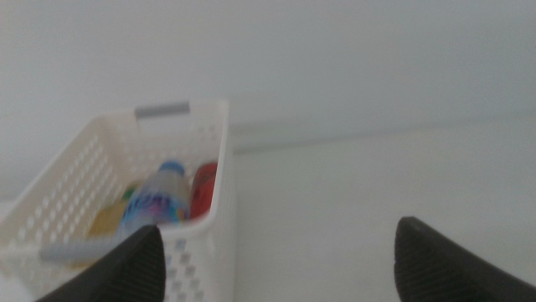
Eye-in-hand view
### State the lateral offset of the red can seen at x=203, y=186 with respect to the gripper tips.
left by 3.1 inches

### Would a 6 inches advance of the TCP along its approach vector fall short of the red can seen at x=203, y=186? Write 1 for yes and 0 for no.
1

